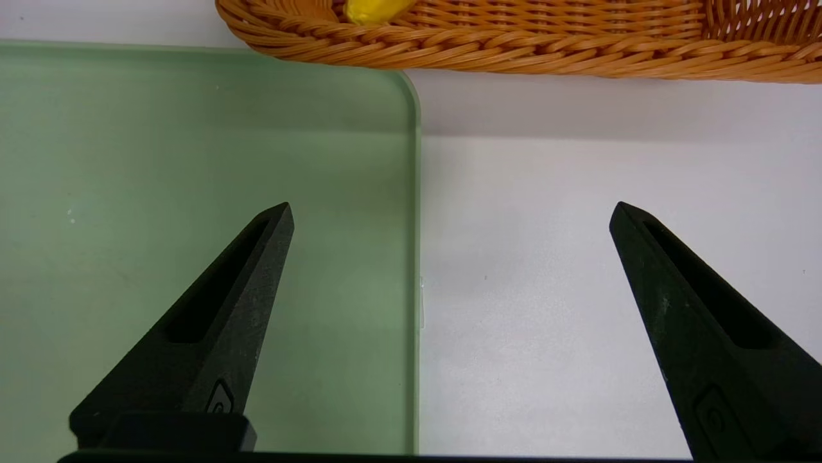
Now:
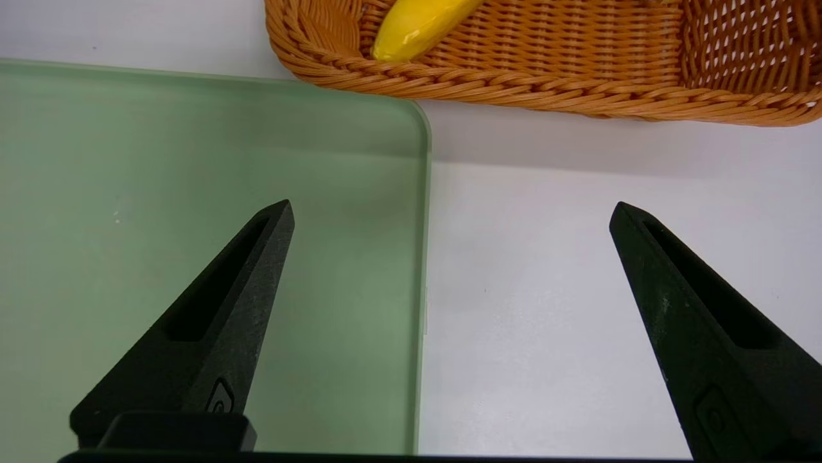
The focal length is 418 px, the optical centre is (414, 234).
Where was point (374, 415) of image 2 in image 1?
[371, 415]
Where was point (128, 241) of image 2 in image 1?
[88, 242]
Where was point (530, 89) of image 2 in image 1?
[534, 51]
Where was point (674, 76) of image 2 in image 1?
[697, 23]
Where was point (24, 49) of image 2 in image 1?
out of view
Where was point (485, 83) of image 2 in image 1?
[480, 47]
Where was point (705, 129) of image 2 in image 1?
[729, 84]
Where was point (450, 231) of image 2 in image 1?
[445, 213]
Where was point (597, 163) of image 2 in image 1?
[607, 129]
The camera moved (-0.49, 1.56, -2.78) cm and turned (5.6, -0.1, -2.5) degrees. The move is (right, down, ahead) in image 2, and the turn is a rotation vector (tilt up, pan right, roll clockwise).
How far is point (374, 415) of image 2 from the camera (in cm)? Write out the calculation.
Match in image 1: (371, 415)
Lens distortion: small
With the camera's turn undone = (371, 415) rotated by (-5.6, 0.1, 2.5) degrees = (360, 464)
Disparity in y = 464 - 415 = 49 px
Pixels from centre = 464 - 234 = 230 px
Depth = (focal length * move down - pixels from centre * move ahead) / disparity = (418 * 1.56 - 230 * (-2.78)) / 49 = (652.08 - (-639.4)) / 49 = 1291.48 / 49 = 26.4 cm
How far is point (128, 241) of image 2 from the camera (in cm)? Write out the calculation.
Match in image 1: (88, 242)
Lens distortion: small
With the camera's turn undone = (88, 242) rotated by (-5.6, 0.1, 2.5) degrees = (87, 269)
Disparity in x = 87 - 128 = -41 px
Pixels from centre = 87 - 414 = -327 px
Depth = (focal length * move right - pixels from centre * move ahead) / disparity = (418 * (-0.49) - (-327) * (-2.78)) / (-41) = (-204.82 - 909.06) / (-41) = -1113.88 / (-41) = 27.2 cm
